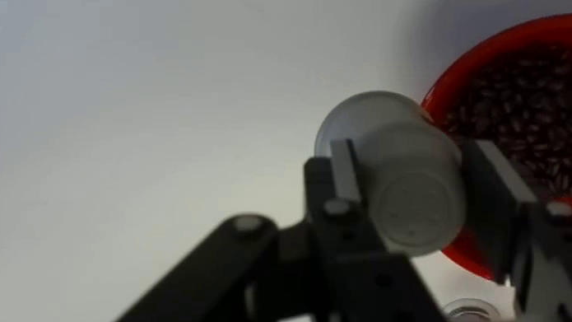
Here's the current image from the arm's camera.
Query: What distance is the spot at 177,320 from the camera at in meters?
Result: Somewhere near 0.096 m.
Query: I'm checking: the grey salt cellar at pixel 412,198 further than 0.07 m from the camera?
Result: yes
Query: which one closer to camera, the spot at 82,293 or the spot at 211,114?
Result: The spot at 211,114 is the nearer one.
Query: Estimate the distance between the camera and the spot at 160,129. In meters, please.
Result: 0.401 m or so.
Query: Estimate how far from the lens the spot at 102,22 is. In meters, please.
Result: Somewhere near 0.369 m.
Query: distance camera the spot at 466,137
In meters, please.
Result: About 0.369 m from the camera.
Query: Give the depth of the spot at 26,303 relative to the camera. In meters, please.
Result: Estimated at 0.494 m.
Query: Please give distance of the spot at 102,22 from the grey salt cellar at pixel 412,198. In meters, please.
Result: Looks like 0.272 m.
